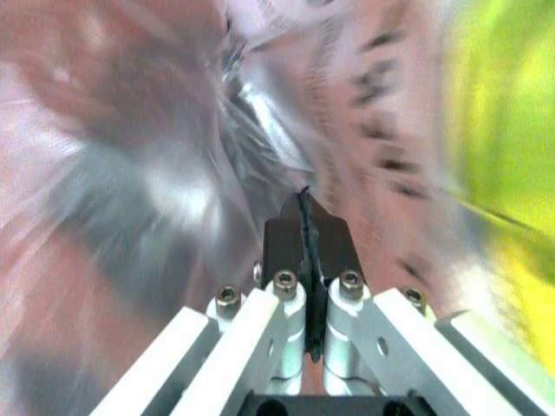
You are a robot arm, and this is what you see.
Any idea how far the spot at (421, 346) is from the spot at (407, 347)? I need it in cm. Answer: approximately 0.3 cm
Depth estimate for the spot at (413, 323), please. I need it in cm. Answer: approximately 6.9 cm
camera to the spot at (407, 347) distance pls
I need it in cm. Answer: approximately 6.6 cm
Depth reading at the spot at (421, 346)? I need it in cm. Answer: approximately 6.4 cm
